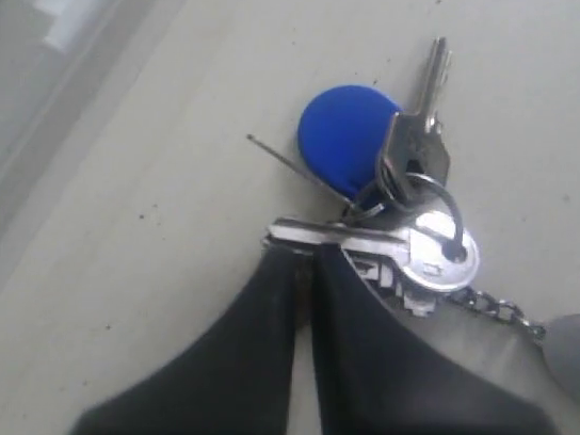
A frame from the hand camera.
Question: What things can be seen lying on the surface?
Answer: Keys, a metal ring, a round tag, a short chain and part of a grey disc.

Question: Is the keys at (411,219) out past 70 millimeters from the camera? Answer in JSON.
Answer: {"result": true}

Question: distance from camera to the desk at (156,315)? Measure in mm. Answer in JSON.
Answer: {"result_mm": 148}

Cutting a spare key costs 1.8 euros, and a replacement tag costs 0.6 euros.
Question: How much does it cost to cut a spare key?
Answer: 1.8 euros

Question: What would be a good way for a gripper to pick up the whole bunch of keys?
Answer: Pinch the ring firmly and lift slowly.

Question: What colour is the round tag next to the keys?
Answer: The round tag is blue.

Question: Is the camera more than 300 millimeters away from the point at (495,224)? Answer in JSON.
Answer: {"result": false}

